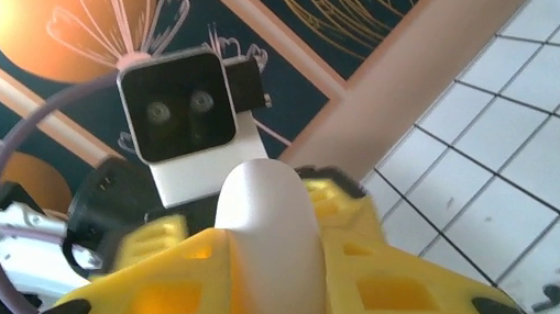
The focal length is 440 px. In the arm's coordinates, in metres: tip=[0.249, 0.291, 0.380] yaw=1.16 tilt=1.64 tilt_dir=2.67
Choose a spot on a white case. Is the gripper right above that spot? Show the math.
White case: at (270, 248)
Where the gripper would land: (278, 253)
Offset right in the image ≈ 0.004 m
Offset up in the image ≈ -0.007 m
Image right, in the arm's axes = (cos(yaw), sin(yaw)) = (cos(1.16), sin(1.16)) = (0.399, 0.917)
Image up, in the arm's axes = (-sin(yaw), cos(yaw)) = (-0.917, 0.399)
Move = offset right × image right + offset up × image up = 0.004 × (0.399, 0.917) + (-0.007) × (-0.917, 0.399) = (0.008, 0.001) m
New position = tip + move = (0.249, 0.291) + (0.008, 0.001) = (0.257, 0.292) m
Length of the move = √(0.008² + 0.001²) = 0.008 m
Lined up (within 0.02 m)? 0.008 < 0.02, so yes
